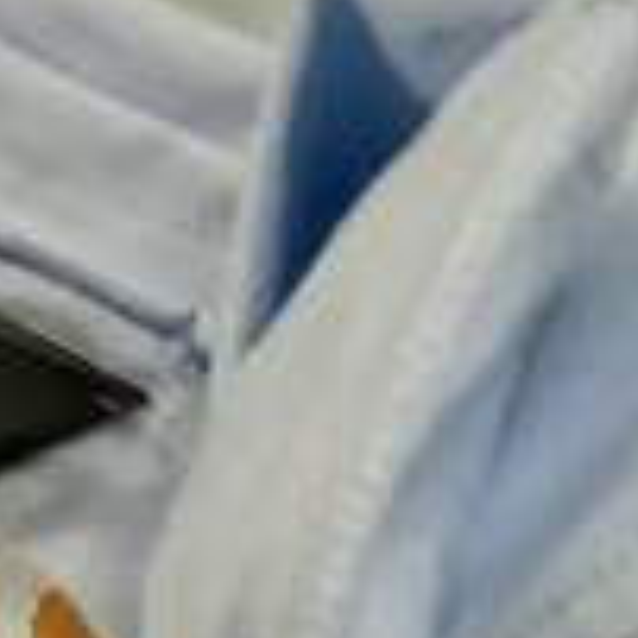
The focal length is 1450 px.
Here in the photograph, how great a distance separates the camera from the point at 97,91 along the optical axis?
1.428 ft

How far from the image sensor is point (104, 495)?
0.42 meters

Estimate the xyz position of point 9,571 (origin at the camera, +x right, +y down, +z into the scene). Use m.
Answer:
(-0.098, 0.080, 0.452)

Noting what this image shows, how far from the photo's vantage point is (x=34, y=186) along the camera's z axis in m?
0.43

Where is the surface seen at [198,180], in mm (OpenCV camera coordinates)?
(-34, -39, 422)

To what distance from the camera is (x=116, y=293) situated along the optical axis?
0.41 m

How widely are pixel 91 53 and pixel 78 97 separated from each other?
0.046 ft

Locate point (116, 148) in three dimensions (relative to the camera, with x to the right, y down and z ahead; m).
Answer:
(-0.059, -0.049, 0.428)

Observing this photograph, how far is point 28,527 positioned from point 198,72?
0.473 ft

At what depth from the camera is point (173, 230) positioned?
16.47 inches

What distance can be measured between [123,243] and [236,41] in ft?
0.22

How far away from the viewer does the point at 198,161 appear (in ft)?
1.39

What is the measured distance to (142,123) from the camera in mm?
429

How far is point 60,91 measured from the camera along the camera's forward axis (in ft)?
1.44

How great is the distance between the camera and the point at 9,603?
453mm
